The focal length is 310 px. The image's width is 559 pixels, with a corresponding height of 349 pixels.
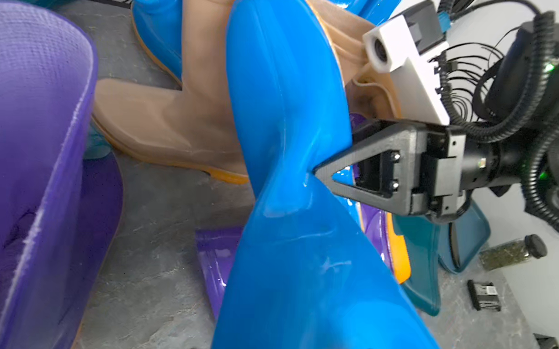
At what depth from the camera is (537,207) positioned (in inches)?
9.60

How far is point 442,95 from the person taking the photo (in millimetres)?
252

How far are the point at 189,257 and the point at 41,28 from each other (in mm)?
294

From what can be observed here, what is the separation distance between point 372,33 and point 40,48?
0.21 m

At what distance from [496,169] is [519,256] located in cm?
46.5

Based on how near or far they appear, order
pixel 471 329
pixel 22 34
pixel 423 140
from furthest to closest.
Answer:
pixel 471 329, pixel 423 140, pixel 22 34

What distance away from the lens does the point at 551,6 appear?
64.3 cm

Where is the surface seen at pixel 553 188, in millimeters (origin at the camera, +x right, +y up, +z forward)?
(210, -10, 234)

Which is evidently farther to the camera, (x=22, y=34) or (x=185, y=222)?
(x=185, y=222)

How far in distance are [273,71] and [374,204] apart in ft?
0.40

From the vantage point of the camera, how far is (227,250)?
1.179 ft

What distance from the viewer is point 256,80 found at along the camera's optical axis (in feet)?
0.74

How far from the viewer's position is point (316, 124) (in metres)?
0.22

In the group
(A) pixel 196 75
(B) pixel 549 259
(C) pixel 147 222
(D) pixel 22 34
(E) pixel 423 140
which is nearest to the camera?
(D) pixel 22 34

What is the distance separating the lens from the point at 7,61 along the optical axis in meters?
0.14

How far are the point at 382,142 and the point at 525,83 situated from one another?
109 mm

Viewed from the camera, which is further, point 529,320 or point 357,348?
point 529,320

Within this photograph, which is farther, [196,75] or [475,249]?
[475,249]

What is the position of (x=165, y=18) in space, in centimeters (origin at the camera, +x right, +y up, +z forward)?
(-9.2, 11.8, 25.4)

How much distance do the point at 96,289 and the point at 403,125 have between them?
339 millimetres

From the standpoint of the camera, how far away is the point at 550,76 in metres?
0.22

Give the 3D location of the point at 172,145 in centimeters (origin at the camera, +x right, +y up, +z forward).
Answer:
(-13.7, 3.3, 39.4)

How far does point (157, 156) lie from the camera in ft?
1.32
